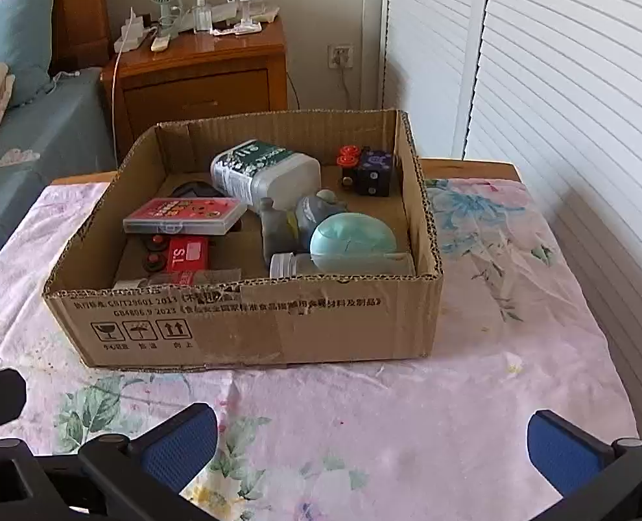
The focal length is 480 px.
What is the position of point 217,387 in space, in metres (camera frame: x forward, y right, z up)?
(0.306, -0.069, -0.082)

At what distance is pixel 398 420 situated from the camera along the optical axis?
0.28m

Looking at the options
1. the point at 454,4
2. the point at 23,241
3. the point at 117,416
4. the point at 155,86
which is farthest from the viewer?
the point at 155,86

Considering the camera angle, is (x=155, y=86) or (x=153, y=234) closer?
(x=153, y=234)

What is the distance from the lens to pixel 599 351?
30.0 centimetres

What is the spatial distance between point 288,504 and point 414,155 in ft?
0.88

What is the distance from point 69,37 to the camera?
112.7 centimetres

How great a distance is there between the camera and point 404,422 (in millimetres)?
280

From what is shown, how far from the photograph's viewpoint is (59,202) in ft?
1.63

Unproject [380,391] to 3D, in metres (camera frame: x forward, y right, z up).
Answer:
(0.297, 0.037, -0.083)

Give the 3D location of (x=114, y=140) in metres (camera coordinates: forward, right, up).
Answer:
(1.124, -0.526, 0.308)

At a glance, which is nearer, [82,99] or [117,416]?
[117,416]

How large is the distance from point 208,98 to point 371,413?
1054 millimetres

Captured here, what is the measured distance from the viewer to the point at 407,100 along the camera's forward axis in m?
1.27

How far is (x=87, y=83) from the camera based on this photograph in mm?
1069

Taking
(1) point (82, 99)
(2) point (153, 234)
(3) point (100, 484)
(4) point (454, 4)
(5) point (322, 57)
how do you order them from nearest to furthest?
(3) point (100, 484) → (2) point (153, 234) → (4) point (454, 4) → (1) point (82, 99) → (5) point (322, 57)

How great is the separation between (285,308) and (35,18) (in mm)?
1222

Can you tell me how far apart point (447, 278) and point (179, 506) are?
0.33 metres

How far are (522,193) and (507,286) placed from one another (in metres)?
0.15

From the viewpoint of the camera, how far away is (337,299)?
0.890 feet

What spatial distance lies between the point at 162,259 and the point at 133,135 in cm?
98.2

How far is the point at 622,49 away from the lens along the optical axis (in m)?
0.40
